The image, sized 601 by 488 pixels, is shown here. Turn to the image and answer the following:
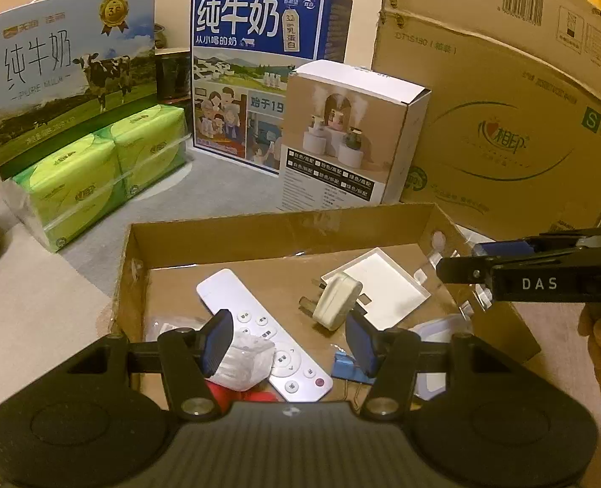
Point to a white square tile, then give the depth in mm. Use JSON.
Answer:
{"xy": [384, 280], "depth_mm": 327}

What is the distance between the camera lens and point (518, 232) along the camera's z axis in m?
0.390

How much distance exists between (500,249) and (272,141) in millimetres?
337

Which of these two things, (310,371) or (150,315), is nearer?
(310,371)

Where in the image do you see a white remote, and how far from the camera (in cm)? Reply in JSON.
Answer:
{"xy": [232, 293], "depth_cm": 27.1}

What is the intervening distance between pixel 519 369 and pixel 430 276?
0.967 feet

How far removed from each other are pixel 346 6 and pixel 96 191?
39.9 cm

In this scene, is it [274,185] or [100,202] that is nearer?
[100,202]

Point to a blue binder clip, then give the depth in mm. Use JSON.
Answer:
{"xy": [346, 367], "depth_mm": 239}

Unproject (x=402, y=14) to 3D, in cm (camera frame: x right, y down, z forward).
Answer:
(13.0, -28.5, 30.0)

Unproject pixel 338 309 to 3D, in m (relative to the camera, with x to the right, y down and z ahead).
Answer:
(0.031, 0.054, 0.252)

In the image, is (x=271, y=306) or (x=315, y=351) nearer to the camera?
(x=315, y=351)

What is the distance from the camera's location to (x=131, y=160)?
14.11 inches

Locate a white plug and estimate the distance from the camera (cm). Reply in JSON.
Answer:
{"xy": [337, 301], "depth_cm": 25.3}

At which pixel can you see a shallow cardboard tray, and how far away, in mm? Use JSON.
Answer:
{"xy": [282, 225], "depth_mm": 308}

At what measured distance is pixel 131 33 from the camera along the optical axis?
310 millimetres

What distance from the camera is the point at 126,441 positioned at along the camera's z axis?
4.4 cm

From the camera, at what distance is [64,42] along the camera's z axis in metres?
0.232

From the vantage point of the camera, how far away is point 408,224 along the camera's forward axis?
35.3 centimetres

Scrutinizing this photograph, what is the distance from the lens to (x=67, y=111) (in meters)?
0.286

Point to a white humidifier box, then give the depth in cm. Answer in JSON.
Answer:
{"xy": [350, 141], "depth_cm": 30.1}

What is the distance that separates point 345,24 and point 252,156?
0.244m

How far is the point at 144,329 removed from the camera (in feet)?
0.812
